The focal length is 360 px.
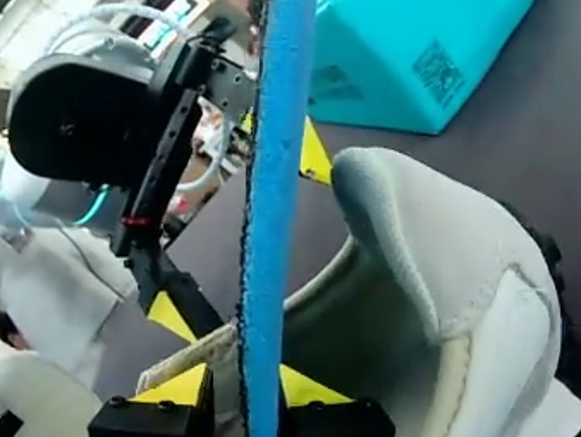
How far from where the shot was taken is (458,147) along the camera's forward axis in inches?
10.31

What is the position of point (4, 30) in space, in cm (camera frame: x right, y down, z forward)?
(-466.3, -332.1, 405.7)

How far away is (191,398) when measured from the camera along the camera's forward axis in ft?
0.28

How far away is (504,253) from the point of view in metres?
0.08

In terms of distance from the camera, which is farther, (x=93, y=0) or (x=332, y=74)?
(x=93, y=0)

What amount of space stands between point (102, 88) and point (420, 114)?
0.797ft

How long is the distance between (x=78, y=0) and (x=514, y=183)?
735.7 cm

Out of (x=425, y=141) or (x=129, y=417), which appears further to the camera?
(x=425, y=141)

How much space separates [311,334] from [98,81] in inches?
6.23

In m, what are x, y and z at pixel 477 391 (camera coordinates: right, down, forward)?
(0.047, 0.041, 0.073)

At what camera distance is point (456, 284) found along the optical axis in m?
0.08

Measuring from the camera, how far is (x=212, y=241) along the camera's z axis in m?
0.61

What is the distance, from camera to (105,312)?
835mm

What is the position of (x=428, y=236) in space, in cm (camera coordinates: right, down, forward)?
(3.4, 0.4, 8.4)

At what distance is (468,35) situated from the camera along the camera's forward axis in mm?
272

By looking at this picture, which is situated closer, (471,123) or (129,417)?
(129,417)

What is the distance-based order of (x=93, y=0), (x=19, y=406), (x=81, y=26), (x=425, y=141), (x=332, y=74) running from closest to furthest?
(x=19, y=406) → (x=81, y=26) → (x=425, y=141) → (x=332, y=74) → (x=93, y=0)

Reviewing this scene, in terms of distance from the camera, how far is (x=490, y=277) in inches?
3.12

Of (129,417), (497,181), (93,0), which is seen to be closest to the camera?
(129,417)

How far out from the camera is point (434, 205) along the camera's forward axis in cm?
8.6

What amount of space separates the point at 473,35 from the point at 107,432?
0.37 metres

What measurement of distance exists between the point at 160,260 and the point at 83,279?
0.80 metres
